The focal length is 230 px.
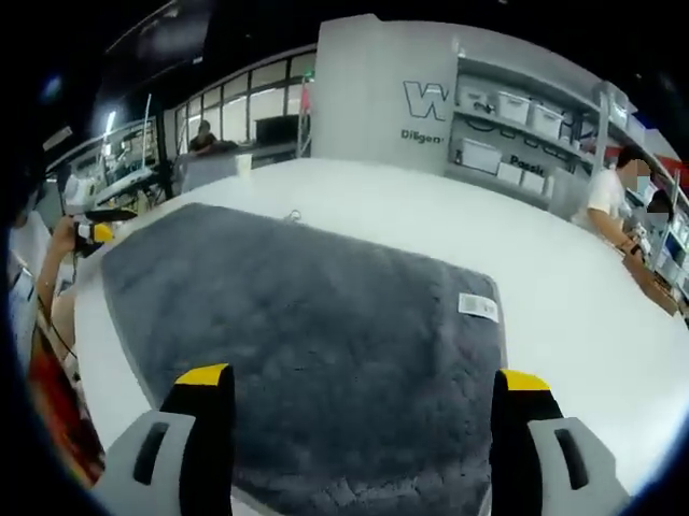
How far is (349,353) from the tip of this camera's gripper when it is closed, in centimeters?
5.4

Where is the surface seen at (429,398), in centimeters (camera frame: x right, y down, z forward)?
(5.3, 9.6, 14.2)

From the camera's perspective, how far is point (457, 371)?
0.529ft

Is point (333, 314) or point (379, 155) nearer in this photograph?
point (333, 314)

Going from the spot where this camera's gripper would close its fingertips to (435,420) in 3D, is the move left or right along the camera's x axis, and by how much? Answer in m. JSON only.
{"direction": "right", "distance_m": 0.044}

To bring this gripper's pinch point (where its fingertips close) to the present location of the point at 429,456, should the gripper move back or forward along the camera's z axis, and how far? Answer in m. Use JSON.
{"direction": "back", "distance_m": 0.024}

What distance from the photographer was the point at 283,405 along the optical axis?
0.132 meters

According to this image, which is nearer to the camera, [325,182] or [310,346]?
[310,346]

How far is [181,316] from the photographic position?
0.185m

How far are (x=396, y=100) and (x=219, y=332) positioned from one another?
2820 millimetres

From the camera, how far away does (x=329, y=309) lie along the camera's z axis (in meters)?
0.218

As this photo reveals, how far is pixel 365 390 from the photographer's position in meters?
0.149

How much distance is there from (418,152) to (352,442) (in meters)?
2.742

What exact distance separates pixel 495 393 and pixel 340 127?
2936mm

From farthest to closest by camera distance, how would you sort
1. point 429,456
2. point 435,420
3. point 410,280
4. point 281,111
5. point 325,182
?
point 281,111, point 325,182, point 410,280, point 435,420, point 429,456

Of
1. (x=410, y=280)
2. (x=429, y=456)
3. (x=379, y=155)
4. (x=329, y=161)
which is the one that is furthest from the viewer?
(x=379, y=155)

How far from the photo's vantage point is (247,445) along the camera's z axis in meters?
0.102

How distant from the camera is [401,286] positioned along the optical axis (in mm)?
252

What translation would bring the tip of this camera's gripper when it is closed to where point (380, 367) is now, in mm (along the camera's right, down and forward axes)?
(7, 22, 39)

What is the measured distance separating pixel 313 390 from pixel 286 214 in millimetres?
357

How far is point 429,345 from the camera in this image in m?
0.184

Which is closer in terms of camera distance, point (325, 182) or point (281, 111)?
point (325, 182)

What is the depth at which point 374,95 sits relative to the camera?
6.967ft

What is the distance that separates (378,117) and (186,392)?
2886mm

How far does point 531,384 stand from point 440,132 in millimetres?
2699

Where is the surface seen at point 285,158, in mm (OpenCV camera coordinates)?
(-894, -1387, 2554)

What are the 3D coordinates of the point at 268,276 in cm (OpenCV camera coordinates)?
(-10.2, 1.0, 25.2)
